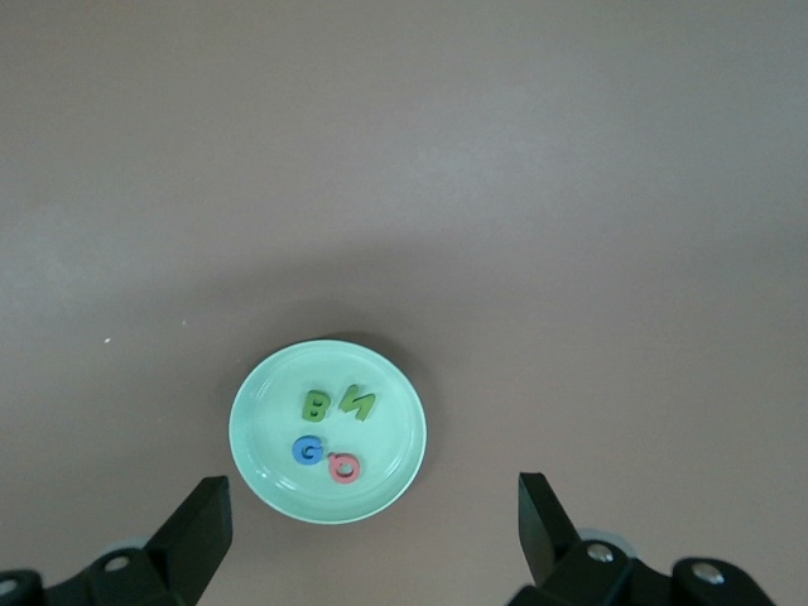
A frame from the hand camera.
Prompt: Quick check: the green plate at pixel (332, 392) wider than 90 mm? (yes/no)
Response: yes

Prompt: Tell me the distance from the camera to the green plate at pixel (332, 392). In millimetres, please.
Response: About 507 mm.

